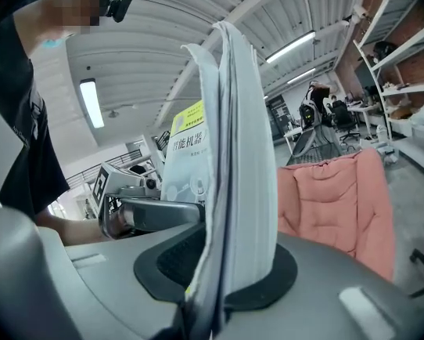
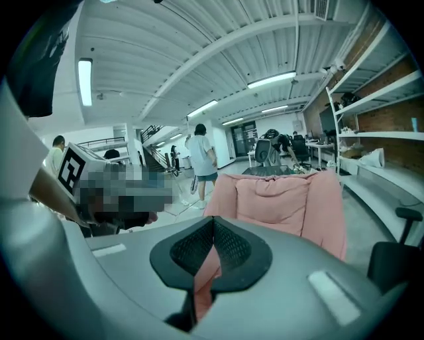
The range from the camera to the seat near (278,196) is 0.40 meters.
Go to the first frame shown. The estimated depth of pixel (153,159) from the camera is 3.54 meters.
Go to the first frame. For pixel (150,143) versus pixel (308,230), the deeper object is pixel (150,143).
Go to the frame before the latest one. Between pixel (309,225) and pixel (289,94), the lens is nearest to pixel (309,225).
